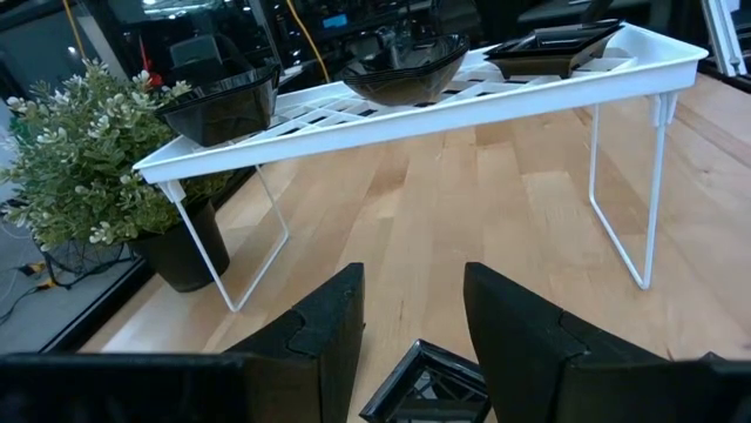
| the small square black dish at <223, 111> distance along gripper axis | 18.5 centimetres |
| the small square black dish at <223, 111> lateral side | Left |
